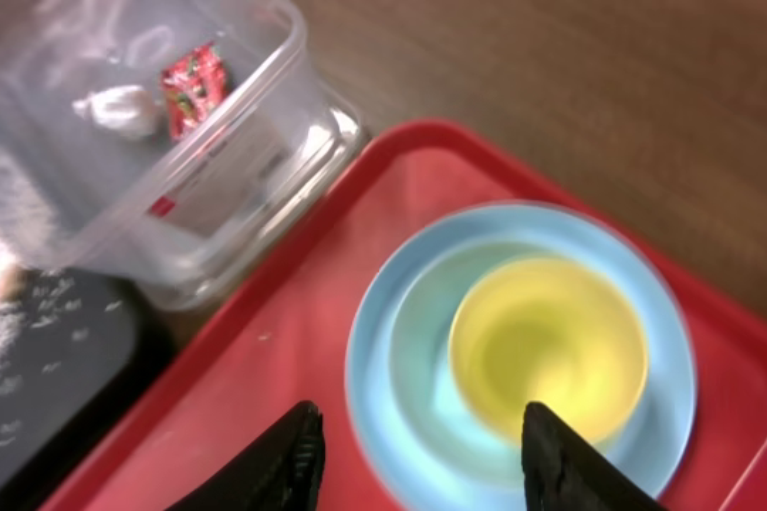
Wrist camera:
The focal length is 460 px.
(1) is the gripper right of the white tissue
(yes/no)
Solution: yes
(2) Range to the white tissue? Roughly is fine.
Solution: roughly 32 cm
